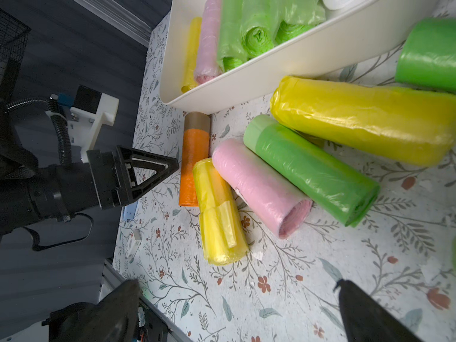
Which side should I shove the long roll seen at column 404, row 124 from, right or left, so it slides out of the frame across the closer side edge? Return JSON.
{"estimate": "left"}
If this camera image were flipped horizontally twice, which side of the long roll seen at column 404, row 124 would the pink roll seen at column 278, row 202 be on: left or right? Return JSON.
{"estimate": "left"}
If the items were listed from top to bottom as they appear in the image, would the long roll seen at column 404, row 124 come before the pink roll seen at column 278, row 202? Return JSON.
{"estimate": "yes"}
